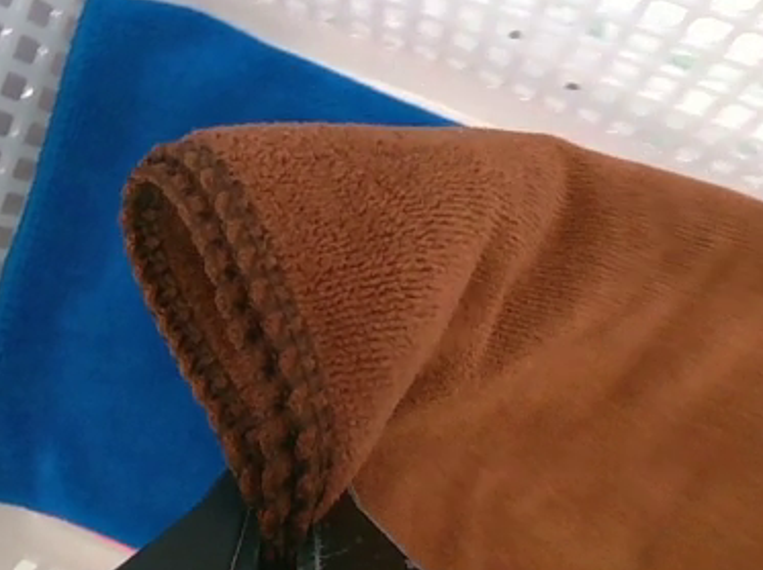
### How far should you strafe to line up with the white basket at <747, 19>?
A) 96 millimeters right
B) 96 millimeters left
A) 96 millimeters right

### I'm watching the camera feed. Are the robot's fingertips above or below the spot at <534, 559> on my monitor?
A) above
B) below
A) above

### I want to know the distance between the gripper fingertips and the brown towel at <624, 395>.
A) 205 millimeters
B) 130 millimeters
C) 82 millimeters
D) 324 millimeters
C) 82 millimeters

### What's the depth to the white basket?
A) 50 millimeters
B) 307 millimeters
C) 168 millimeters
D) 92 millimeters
C) 168 millimeters

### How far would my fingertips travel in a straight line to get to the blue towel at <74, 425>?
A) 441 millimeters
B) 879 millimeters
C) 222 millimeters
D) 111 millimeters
D) 111 millimeters

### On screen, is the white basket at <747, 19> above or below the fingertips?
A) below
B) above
B) above

